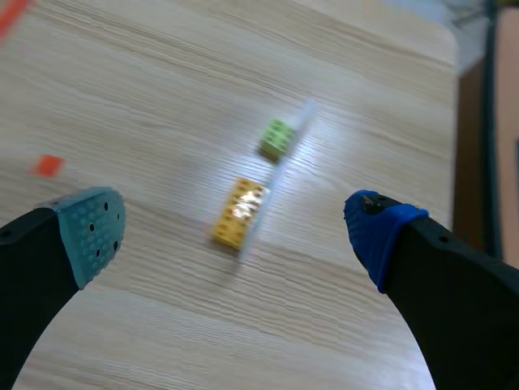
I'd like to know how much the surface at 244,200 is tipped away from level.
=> ~4°
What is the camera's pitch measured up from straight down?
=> ~22°
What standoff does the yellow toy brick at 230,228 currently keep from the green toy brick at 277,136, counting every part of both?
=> ~0.04 metres
